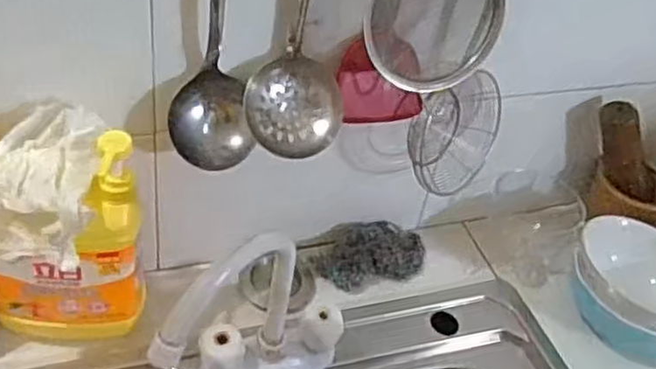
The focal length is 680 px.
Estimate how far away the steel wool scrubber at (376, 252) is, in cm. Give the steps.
Opposite edges: (314, 266), (423, 242)
True span: about 13.2 cm
Span in the image = sqrt((423 - 314)^2 + (266 - 242)^2) = 112 px
Distance from the camera = focal length * true span / span in the image = 680 * 13.2 / 112 = 80.1 cm
